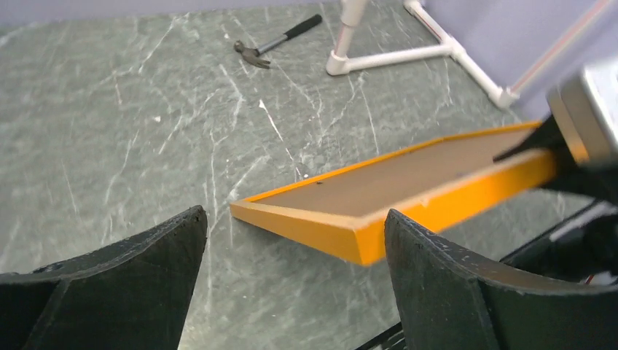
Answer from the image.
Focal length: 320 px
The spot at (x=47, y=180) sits 420 millimetres from the camera.
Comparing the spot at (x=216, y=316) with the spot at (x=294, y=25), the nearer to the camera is the spot at (x=216, y=316).
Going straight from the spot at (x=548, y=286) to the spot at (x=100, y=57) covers 678 millimetres.
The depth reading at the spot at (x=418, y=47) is 791 millimetres.
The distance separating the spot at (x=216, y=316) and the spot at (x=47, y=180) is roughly 294 millimetres.
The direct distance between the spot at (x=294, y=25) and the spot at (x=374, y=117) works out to 297 millimetres.
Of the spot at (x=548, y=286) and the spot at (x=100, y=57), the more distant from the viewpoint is the spot at (x=100, y=57).
